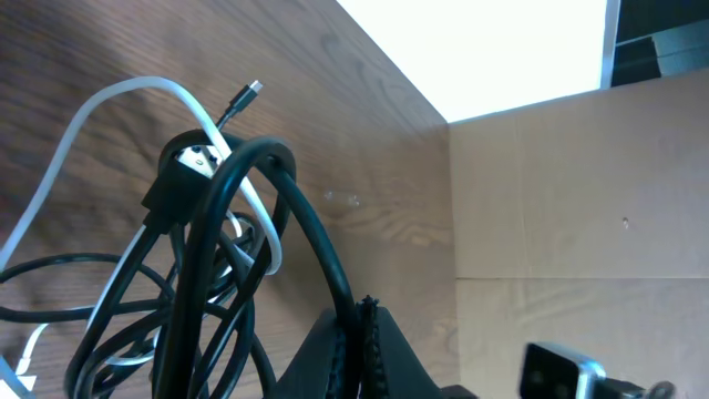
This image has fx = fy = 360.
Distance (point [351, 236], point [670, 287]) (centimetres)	63.9
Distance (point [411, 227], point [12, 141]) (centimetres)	57.8
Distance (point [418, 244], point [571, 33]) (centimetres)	47.4
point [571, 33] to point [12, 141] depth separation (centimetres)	43.1
